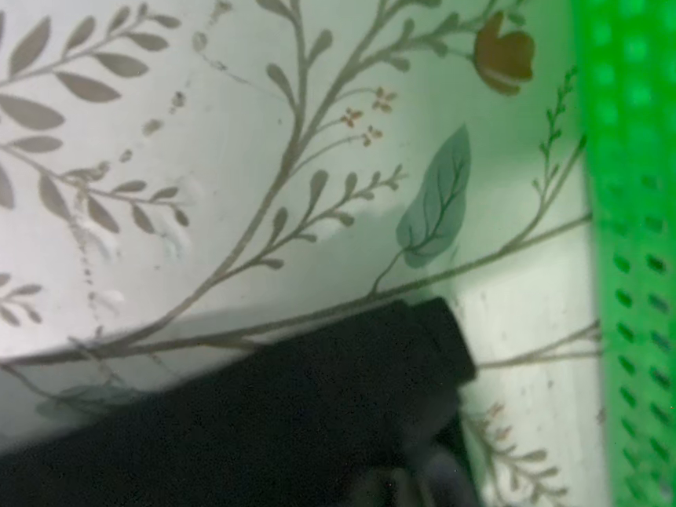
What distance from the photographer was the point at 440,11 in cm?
10.9

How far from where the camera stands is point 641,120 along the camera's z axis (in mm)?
90

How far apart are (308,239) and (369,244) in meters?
0.014

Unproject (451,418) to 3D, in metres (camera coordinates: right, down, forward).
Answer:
(0.028, 0.036, 0.128)

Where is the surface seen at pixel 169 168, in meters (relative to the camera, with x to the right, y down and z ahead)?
(-0.032, -0.016, 0.107)

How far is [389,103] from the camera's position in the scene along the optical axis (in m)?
0.111

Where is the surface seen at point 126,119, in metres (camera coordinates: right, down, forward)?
(-0.040, -0.024, 0.103)

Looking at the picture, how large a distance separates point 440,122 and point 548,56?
0.031 meters

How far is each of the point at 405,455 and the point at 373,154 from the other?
65 mm

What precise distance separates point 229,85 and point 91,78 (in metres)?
0.024

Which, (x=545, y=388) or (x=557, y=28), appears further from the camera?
(x=545, y=388)

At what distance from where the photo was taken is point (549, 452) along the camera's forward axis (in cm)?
14.0

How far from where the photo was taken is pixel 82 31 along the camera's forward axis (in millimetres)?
98

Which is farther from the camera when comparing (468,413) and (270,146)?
(468,413)

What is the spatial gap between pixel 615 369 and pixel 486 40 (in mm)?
80

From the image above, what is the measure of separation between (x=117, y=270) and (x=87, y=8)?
1.82 inches

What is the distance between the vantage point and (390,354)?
0.122 meters

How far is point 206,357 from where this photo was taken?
11.7 centimetres

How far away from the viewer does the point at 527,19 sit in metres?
0.113

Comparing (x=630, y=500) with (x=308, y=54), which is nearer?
(x=308, y=54)

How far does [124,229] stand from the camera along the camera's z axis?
10.8 cm
